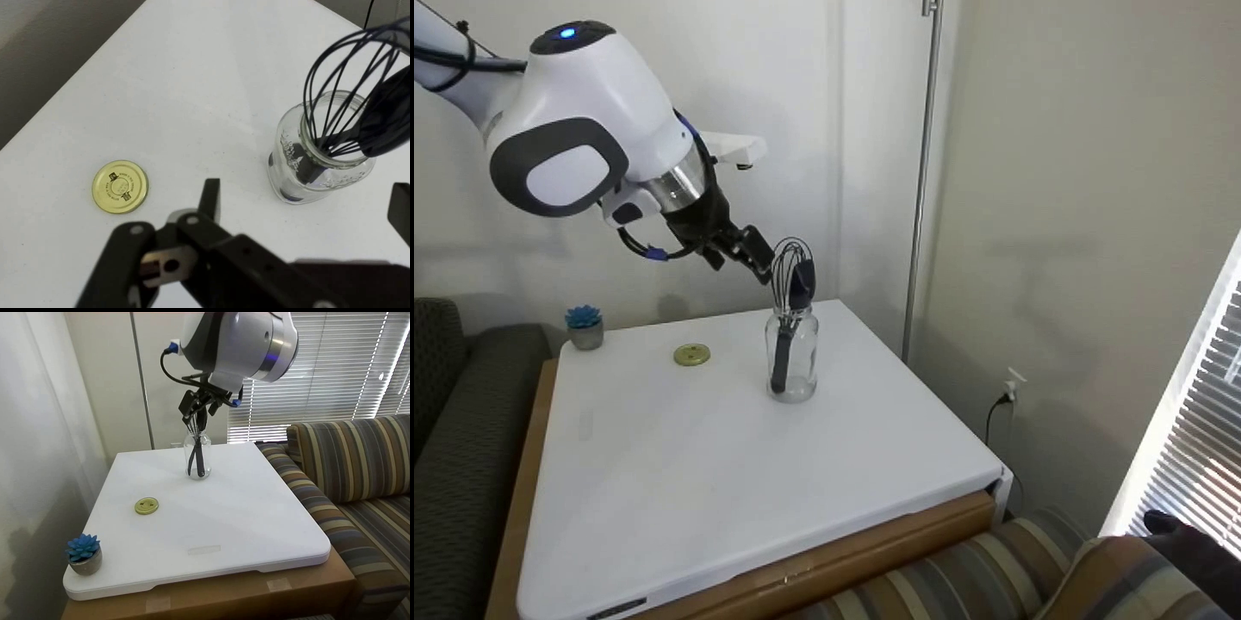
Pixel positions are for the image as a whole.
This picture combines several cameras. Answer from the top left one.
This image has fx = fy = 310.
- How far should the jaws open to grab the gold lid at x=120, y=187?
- My estimate is 2.6 inches.
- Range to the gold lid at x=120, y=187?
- About 14.8 inches from the camera.
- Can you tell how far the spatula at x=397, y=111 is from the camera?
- Estimated at 8.5 inches.
